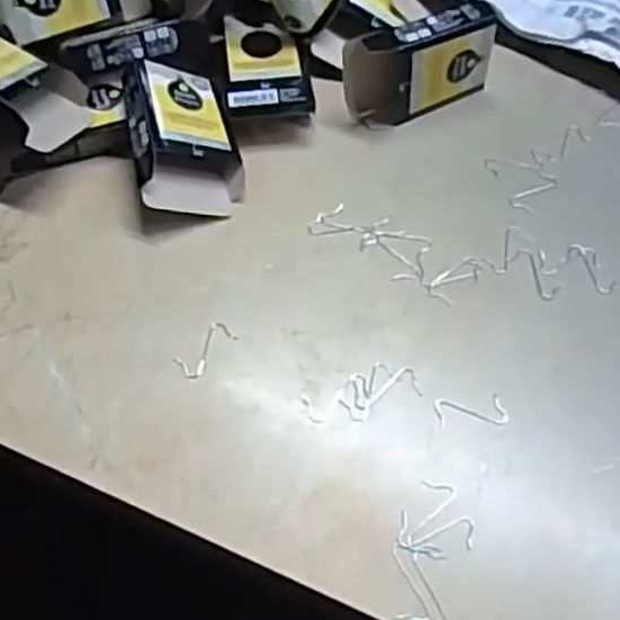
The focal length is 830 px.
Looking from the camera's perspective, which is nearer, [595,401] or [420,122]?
[595,401]

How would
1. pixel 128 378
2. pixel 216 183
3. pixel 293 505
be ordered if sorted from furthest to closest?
pixel 216 183 → pixel 128 378 → pixel 293 505

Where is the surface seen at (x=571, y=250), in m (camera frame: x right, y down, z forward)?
(0.150, -0.034, 0.474)

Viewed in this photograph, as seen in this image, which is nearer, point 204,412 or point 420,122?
point 204,412

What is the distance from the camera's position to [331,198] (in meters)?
0.49

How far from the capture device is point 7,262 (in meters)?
0.47

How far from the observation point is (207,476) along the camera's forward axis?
15.62 inches

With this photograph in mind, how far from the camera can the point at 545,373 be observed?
43.0 centimetres

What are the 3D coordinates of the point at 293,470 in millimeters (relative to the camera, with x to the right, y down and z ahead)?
(-8, 77, 398)

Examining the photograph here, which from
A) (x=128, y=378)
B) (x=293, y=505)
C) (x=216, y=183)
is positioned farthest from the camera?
(x=216, y=183)

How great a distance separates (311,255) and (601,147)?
202mm

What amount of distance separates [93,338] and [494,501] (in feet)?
0.72

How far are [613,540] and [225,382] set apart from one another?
20.2cm

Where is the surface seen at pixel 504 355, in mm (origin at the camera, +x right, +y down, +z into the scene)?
(103, 24, 436)

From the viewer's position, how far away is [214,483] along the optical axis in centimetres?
39.4

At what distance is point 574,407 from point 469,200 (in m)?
0.14

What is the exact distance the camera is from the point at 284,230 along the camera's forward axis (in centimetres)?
48.2

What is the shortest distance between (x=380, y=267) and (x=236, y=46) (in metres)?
0.18

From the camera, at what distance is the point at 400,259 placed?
469mm

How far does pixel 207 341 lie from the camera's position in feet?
1.44

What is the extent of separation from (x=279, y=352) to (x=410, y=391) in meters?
0.07

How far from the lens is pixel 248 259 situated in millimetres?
469

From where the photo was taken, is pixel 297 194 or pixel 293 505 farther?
pixel 297 194
